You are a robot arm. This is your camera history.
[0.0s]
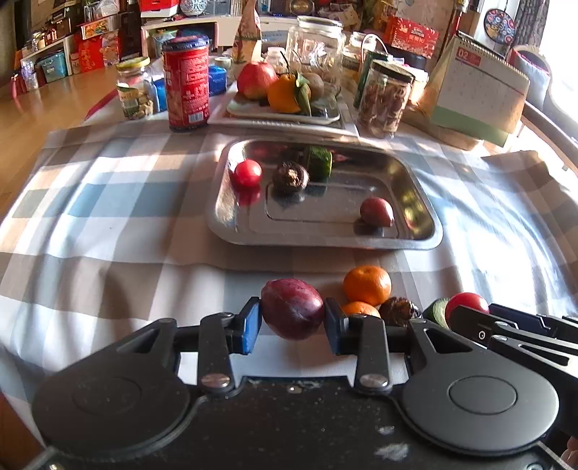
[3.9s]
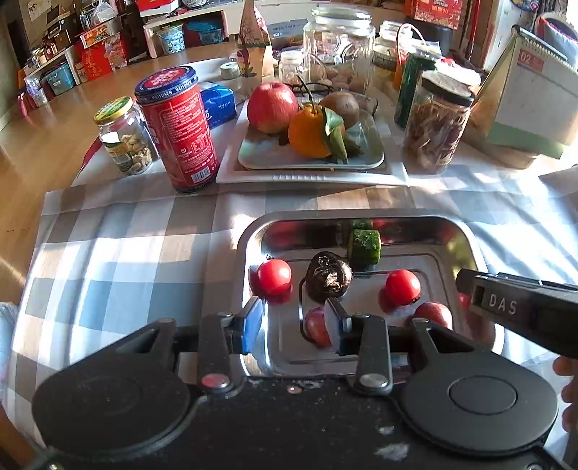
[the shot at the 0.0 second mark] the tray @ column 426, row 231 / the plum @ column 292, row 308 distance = 21.5 cm
